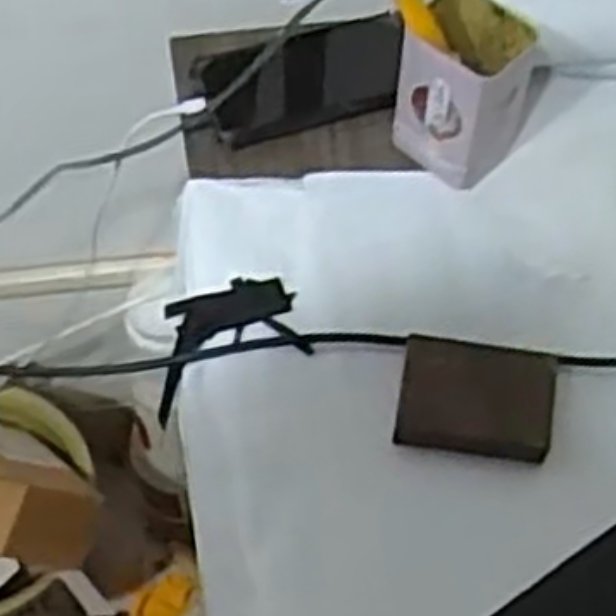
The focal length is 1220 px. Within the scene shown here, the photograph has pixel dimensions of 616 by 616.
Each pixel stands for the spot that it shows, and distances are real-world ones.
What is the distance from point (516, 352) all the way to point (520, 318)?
0.030 m

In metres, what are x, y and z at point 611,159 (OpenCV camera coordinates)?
(0.217, -0.105, 0.883)

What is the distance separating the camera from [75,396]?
1.446m

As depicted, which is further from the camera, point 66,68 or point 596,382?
point 66,68

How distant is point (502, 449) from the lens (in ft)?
2.485

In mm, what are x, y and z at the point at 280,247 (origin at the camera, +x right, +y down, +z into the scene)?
(-18, -40, 836)

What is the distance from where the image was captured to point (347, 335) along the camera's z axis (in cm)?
80.4

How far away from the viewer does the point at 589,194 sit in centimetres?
86.6

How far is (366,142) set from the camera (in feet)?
2.991

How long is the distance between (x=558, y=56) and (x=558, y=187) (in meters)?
0.113

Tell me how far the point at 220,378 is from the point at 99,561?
739mm

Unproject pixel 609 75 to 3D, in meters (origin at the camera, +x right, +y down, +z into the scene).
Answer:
(0.226, -0.172, 0.931)

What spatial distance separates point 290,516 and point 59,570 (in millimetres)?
493

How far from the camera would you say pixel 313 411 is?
783mm

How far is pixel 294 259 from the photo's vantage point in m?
0.833

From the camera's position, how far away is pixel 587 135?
2.954 ft

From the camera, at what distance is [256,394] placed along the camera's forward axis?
2.606 feet

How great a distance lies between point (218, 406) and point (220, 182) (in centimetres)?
17.2

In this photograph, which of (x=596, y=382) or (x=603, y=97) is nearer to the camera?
(x=596, y=382)

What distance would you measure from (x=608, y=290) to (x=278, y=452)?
0.808 ft
